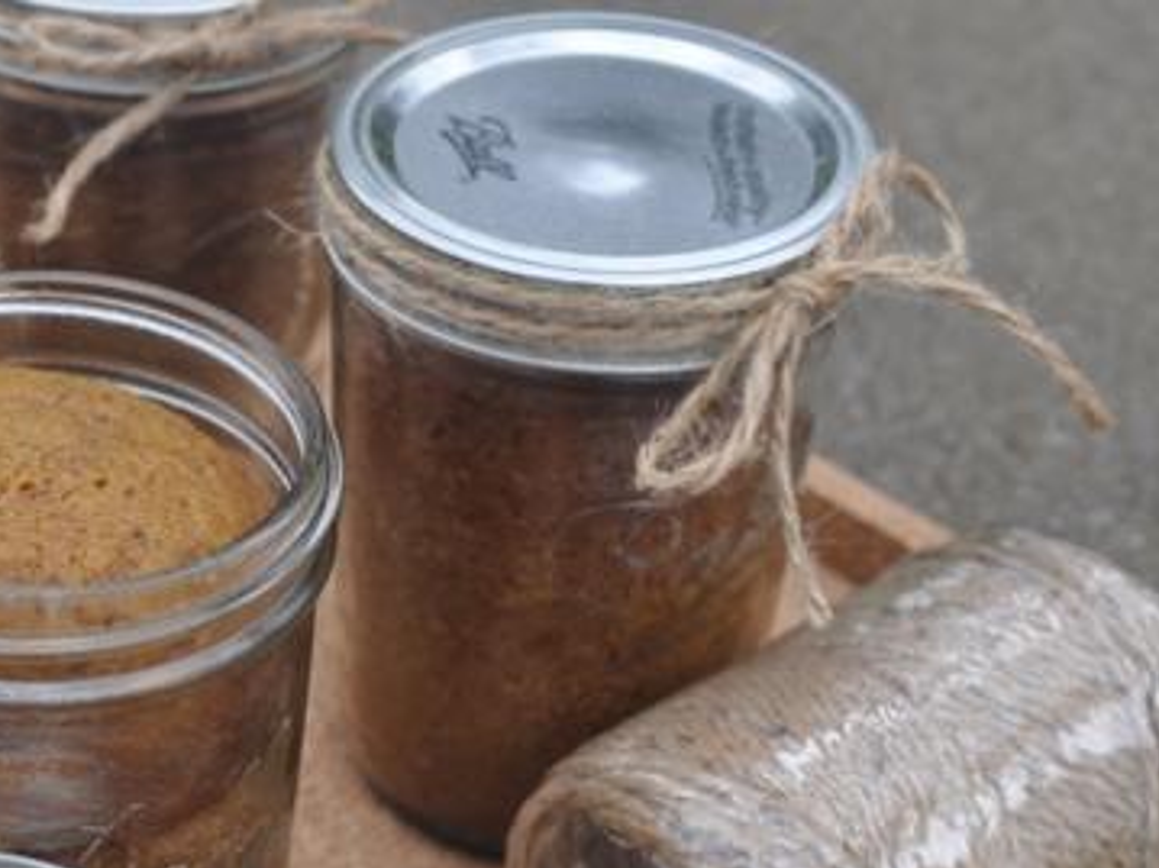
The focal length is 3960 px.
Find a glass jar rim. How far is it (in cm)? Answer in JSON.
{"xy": [88, 304], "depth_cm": 62.7}
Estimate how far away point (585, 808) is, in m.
0.61
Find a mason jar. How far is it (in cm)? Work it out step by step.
Pixel: (540, 388)
Opposite edges: (469, 847), (618, 20)
Size in the image = √((618 − 469)² + (847 − 20)²) = 840 px
Actual size ≈ 13.6 cm
Depth = focal length × actual size / size in the image = 3960 × 13.6 / 840 = 64.1 cm
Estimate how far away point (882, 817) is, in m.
0.60
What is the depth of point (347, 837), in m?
0.69
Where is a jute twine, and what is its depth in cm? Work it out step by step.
Pixel: (711, 327)
Opposite edges: (343, 262), (1092, 385)
Size in the image = √((1092 − 343)² + (385 − 262)²) = 759 px
Actual size ≈ 11.7 cm
Depth = focal length × actual size / size in the image = 3960 × 11.7 / 759 = 61.0 cm
